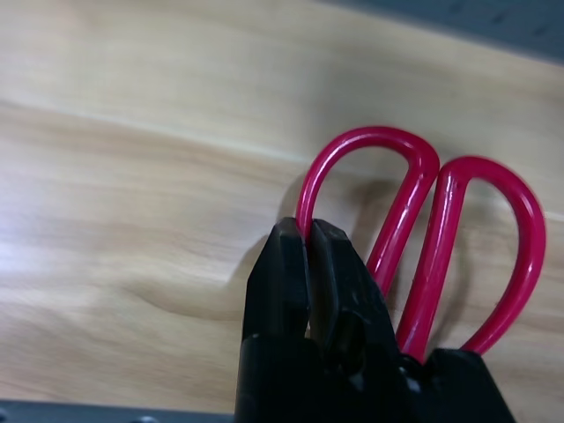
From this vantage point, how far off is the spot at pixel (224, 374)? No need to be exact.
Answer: approximately 13 cm
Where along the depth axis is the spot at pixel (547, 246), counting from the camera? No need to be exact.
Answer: approximately 15 cm
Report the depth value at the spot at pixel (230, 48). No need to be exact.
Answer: approximately 18 cm
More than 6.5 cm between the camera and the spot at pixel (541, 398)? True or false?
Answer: true
